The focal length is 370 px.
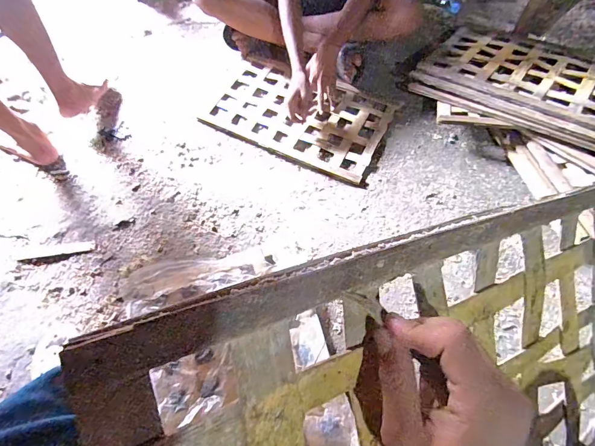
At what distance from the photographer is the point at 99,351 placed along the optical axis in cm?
16.2

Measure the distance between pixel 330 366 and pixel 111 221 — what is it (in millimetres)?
883

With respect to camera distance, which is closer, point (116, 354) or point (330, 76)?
point (116, 354)

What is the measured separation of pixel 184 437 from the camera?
7.23 inches

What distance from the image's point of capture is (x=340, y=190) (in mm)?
995

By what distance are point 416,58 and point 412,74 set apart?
0.045m

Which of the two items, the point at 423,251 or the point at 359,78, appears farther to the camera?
the point at 359,78

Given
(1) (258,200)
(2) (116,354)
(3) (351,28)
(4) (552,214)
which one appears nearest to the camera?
(2) (116,354)

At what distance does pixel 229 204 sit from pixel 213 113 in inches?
12.87

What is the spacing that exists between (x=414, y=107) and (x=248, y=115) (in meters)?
0.491

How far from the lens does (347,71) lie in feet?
3.669

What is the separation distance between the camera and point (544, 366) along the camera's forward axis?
394mm

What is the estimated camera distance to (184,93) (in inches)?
45.30

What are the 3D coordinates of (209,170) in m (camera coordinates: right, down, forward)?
(-0.241, -0.144, 1.025)

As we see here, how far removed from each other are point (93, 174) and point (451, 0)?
1.301m

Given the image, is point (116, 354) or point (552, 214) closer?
point (116, 354)

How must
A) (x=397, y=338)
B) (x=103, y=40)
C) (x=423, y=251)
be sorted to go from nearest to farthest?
(x=397, y=338), (x=423, y=251), (x=103, y=40)

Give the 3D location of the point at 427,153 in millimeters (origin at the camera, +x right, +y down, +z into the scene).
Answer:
(361, -192, 1036)

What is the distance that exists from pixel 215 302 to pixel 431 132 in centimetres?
102.3

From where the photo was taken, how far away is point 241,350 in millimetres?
199

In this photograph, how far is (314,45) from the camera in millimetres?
1135

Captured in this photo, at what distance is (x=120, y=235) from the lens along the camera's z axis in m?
0.940

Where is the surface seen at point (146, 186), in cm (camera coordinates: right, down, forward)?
(-40.6, -9.8, 100.2)
